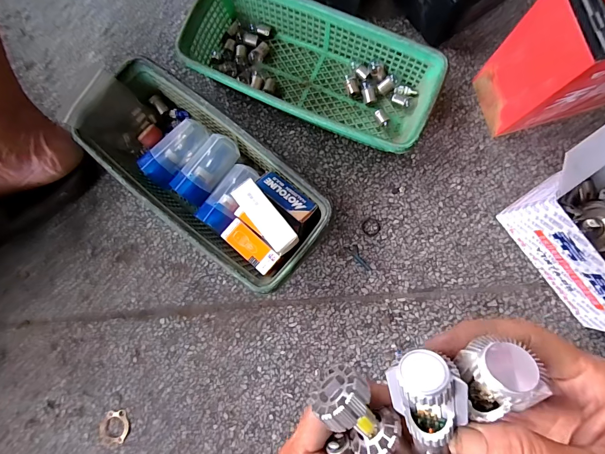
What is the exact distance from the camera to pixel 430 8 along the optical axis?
14.75 inches

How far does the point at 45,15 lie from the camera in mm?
452

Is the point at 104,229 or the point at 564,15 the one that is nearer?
the point at 564,15

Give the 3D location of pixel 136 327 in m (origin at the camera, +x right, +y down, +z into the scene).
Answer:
(-0.200, 0.121, 0.398)

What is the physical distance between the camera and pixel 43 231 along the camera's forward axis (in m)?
0.408

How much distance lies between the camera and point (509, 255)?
1.264 ft

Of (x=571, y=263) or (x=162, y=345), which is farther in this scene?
(x=162, y=345)

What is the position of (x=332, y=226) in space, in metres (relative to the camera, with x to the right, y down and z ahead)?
(0.036, -0.001, 0.400)

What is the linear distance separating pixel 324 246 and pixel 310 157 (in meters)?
0.112

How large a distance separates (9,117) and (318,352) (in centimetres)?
41.3

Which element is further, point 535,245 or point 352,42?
point 352,42

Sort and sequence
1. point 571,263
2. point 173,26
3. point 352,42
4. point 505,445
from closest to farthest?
point 505,445, point 571,263, point 352,42, point 173,26

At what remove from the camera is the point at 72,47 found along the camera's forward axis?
448 mm

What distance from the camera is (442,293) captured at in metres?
0.384

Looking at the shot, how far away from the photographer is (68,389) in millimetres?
392

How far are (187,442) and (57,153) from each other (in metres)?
0.361

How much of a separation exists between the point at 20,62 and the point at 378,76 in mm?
475

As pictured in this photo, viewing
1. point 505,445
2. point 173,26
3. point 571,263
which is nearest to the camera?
point 505,445

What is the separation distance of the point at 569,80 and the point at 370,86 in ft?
0.640

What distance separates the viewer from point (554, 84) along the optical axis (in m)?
0.288

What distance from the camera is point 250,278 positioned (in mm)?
331

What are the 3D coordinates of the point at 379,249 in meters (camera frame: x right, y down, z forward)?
(0.093, 0.027, 0.395)

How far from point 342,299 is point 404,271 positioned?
0.261 feet
